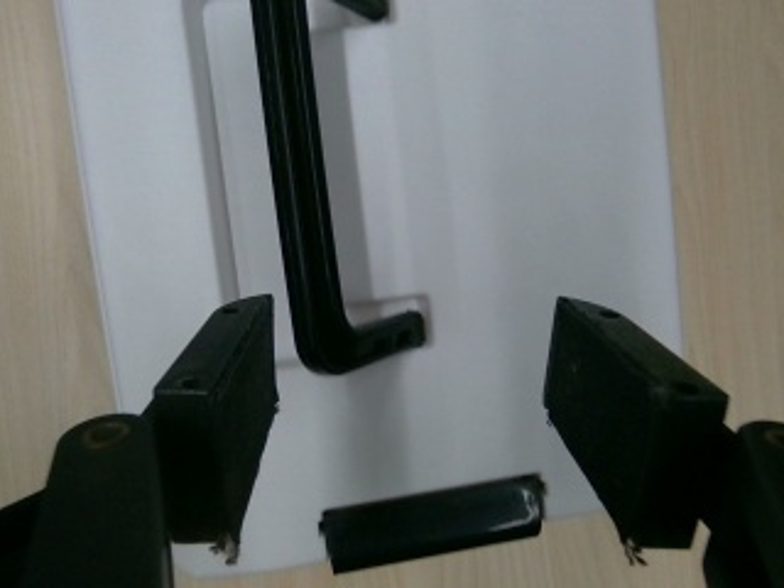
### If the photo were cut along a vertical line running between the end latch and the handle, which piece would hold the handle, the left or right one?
Left.

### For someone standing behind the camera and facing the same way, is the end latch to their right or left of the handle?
Right.

